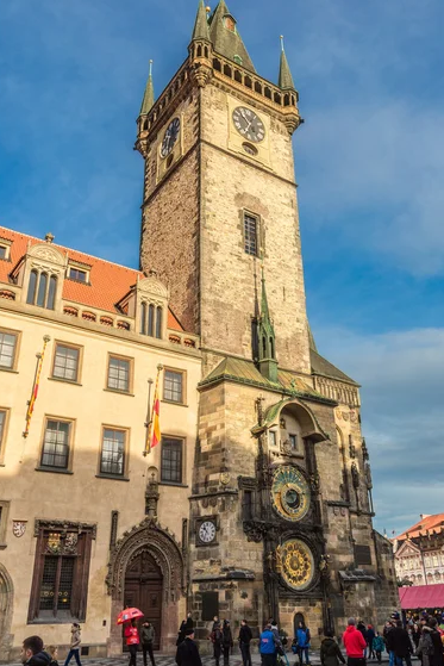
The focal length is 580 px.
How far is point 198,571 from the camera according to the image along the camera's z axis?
2129 centimetres

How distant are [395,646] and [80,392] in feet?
43.8

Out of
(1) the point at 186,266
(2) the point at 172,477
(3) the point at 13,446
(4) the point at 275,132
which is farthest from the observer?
(4) the point at 275,132

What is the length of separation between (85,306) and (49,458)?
242 inches

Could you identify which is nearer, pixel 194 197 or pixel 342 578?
pixel 342 578

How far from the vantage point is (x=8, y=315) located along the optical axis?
20.9m

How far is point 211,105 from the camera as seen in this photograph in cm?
3199

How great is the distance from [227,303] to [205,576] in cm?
1219

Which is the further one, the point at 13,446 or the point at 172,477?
the point at 172,477

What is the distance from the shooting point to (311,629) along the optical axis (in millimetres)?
21505

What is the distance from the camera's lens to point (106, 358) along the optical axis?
22.8m

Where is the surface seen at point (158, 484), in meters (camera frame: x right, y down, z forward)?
(-2.40, 5.75, 22.03)

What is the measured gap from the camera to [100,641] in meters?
19.0

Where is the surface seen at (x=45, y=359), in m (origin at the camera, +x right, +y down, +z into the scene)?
(-6.42, 0.96, 21.17)

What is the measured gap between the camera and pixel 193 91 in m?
32.8

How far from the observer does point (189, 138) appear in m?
31.9

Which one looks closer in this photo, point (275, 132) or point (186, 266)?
point (186, 266)

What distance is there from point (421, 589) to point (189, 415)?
37.8 meters

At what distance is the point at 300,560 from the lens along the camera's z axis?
73.0 ft

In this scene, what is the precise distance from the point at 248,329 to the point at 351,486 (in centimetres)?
961

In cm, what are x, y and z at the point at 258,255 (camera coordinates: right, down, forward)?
(191, -401, 3003)

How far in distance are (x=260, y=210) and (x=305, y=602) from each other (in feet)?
63.5

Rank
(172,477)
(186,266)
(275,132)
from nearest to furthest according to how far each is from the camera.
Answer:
(172,477) < (186,266) < (275,132)
